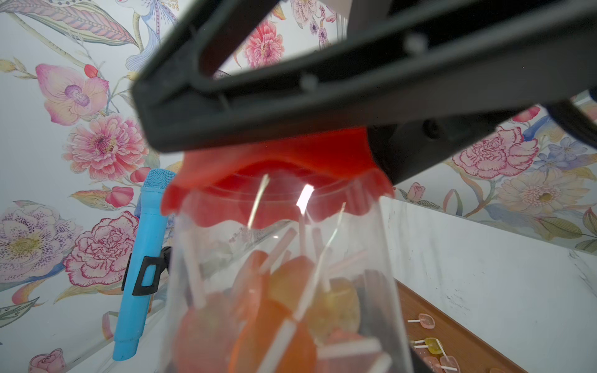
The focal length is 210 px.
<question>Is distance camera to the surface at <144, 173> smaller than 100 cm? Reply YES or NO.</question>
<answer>YES</answer>
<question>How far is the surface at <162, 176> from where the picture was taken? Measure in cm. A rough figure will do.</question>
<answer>I'd estimate 30 cm.</answer>
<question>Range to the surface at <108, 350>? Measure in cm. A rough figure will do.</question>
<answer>Its depth is about 40 cm.</answer>
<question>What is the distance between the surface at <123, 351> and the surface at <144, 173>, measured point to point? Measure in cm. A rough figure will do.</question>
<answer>29 cm</answer>
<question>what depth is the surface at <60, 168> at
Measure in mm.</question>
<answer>It's roughly 356 mm from the lens.</answer>
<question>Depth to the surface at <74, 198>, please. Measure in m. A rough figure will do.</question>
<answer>I'd say 0.37 m.</answer>
